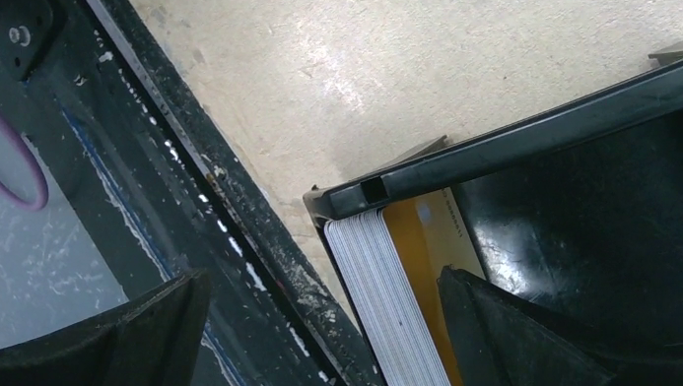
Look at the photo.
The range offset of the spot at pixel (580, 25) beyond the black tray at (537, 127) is six centimetres.
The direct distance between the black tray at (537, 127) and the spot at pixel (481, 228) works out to ten centimetres.
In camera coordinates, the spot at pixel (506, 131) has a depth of ten centimetres.
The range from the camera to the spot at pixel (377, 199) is twelve centimetres.
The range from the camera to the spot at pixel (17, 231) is thirty-five centimetres.
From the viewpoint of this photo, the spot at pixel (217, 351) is twenty-eight centimetres away.
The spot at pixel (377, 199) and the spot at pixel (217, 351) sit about twenty-one centimetres from each other.
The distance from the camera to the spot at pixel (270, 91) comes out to twenty-two centimetres.
